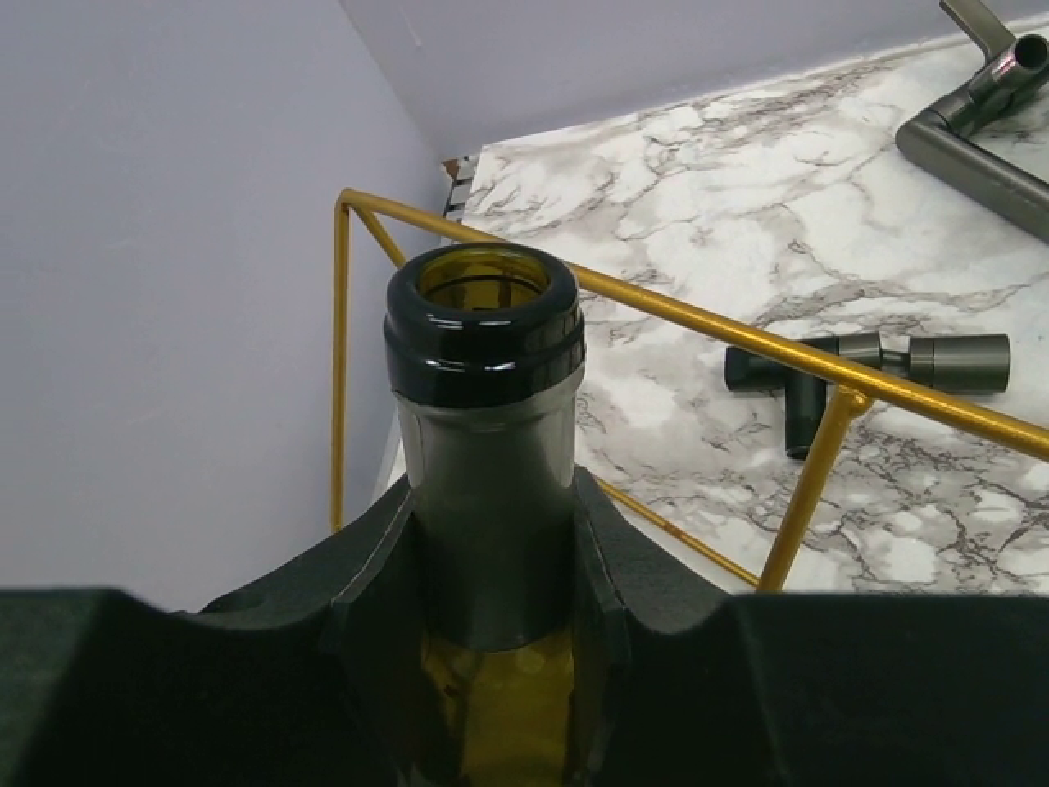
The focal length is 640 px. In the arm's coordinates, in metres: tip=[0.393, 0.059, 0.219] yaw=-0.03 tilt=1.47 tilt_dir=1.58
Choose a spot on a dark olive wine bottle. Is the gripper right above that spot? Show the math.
Dark olive wine bottle: at (485, 410)
Going straight down, the gripper lands at: (669, 658)
Offset right in the picture ≈ 0.022 m (measured in the arm's xy plane; from this camera angle, the point appears left of the landing spot)
Offset up in the picture ≈ -0.017 m (measured in the arm's xy plane; from this camera angle, the point appears above the landing spot)
Picture right, in the arm's axes = (cos(yaw), sin(yaw)) = (cos(-0.03), sin(-0.03)) = (1.000, -0.030)
Picture up, in the arm's axes = (-sin(yaw), cos(yaw)) = (0.030, 1.000)
Move = offset right × picture right + offset up × picture up = 0.022 × (1.000, -0.030) + (-0.017) × (0.030, 1.000) = (0.021, -0.018) m
New position = tip + move = (0.393, 0.059) + (0.021, -0.018) = (0.414, 0.041) m
Length of the move = √(0.021² + (-0.018)²) = 0.028 m
Lined up (within 0.02 m)? 0.028 ≥ 0.02, so no
